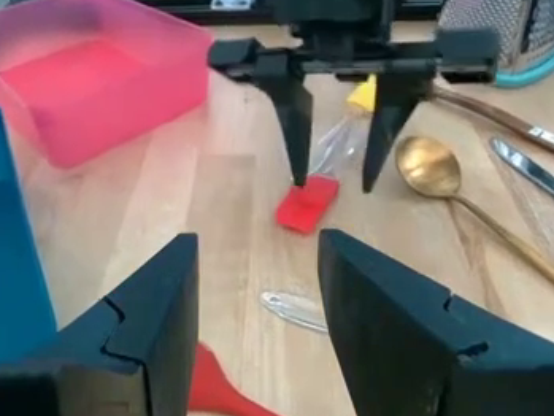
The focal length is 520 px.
Is the horizontal gap from the gold spoon located at (x=426, y=159) to the left edge bigger than half the image width?
yes
Which way would a fan aimed from the gold spoon located at (x=426, y=159) at the red spoon located at (x=213, y=397) push the air, right or left as seen by the camera?
left
Rejecting the object shown higher in the frame, which of the gold spoon located at (x=426, y=159) or the red spoon located at (x=213, y=397) would be chosen?
the red spoon
When handing tools across in bottom-to-top image order, which of the gold spoon located at (x=426, y=159) or the red spoon located at (x=213, y=397) passes over first?
the red spoon
